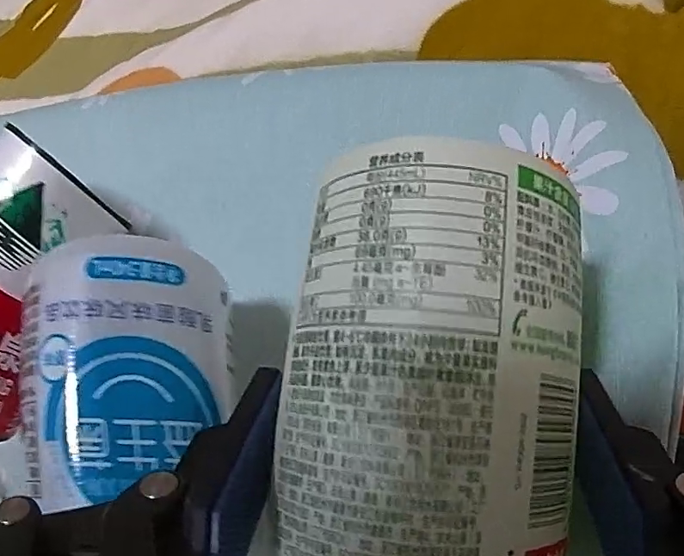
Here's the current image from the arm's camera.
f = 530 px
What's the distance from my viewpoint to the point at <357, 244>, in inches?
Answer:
The depth is 3.6 inches.
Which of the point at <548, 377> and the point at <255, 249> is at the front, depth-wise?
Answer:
The point at <548, 377> is closer to the camera.
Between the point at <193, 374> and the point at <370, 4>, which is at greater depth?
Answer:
Probably the point at <370, 4>.
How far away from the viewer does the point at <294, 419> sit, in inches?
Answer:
Roughly 3.6 inches.
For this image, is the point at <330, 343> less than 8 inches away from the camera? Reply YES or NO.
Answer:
YES
